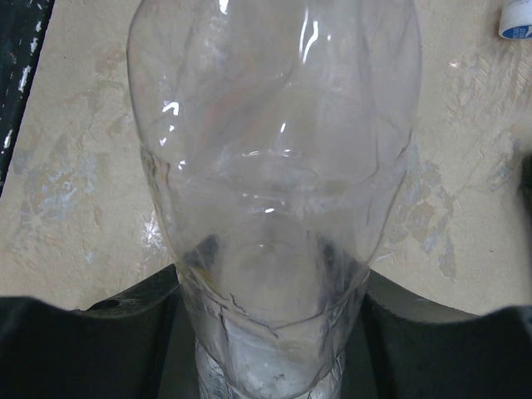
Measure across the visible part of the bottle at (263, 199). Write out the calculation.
Physical span ≈ 17.5 cm
Opposite edges: (154, 199), (392, 199)
Apparent span = 392 - 154 = 238 px
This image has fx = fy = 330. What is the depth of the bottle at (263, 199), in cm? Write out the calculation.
Distance = focal length · physical span / apparent span = 330 · 17.5 / 238 = 24.3 cm
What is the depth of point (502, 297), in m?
0.256
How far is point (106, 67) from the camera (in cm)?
22.6
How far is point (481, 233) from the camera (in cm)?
25.0
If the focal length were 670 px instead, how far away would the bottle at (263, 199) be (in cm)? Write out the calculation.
Distance = focal length · physical span / apparent span = 670 · 17.5 / 238 = 49.3 cm
